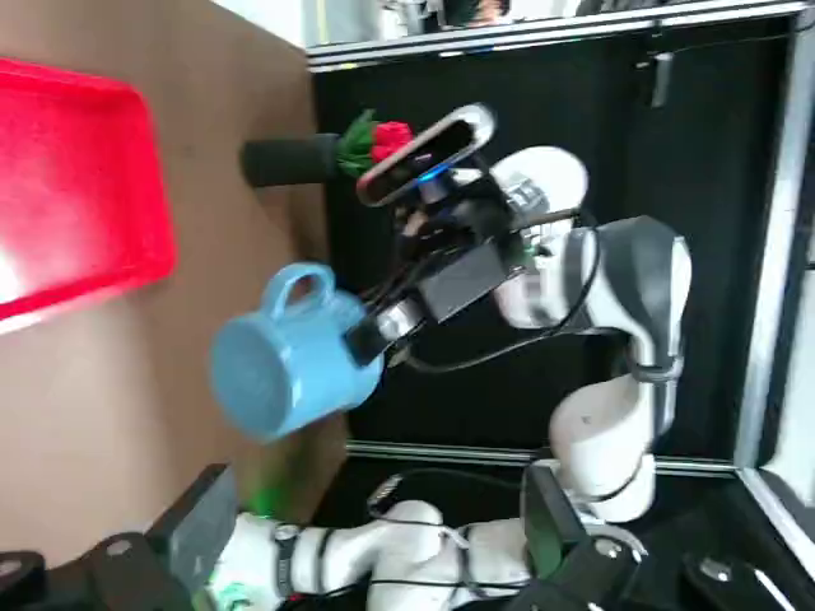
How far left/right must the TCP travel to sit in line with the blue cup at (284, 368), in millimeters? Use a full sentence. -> The off-center distance of the blue cup at (284, 368) from the gripper centerline is 73 millimeters to the left.
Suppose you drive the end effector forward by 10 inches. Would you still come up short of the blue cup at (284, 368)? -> No.
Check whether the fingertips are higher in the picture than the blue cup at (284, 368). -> No.
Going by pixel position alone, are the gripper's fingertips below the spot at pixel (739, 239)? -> Yes.
